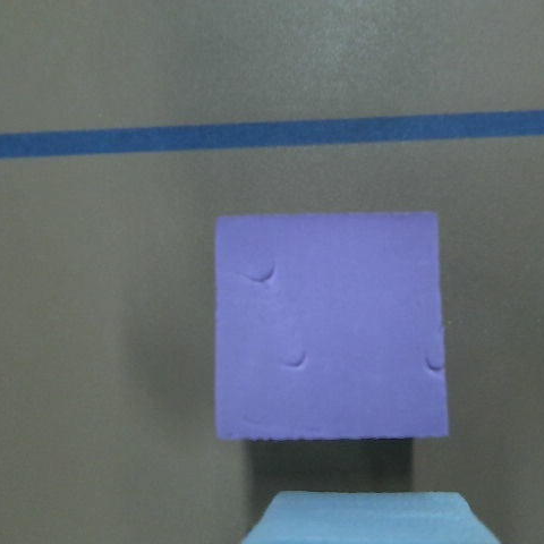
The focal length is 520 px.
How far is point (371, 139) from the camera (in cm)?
20.6
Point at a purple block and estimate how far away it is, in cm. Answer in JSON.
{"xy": [330, 324], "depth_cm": 14.1}
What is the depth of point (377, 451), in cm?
19.7
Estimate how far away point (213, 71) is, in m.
0.209
